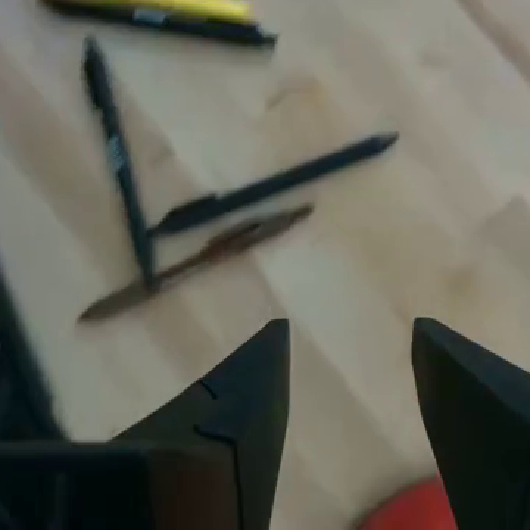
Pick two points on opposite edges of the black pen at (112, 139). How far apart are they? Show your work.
Real size ≈ 15.2 cm
Opposite edges: (87, 37), (148, 283)
Size in pixels = √((148 - 87)² + (283 - 37)²) = 253 px
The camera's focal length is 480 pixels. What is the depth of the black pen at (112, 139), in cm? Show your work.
Depth = focal length × real size / size in pixels = 480 × 15.2 / 253 = 28.8 cm
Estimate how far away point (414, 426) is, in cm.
25.5
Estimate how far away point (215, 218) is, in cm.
27.1
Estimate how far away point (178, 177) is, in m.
0.275
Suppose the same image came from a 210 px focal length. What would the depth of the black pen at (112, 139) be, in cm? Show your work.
Depth = focal length × real size / size in pixels = 210 × 15.2 / 253 = 12.6 cm
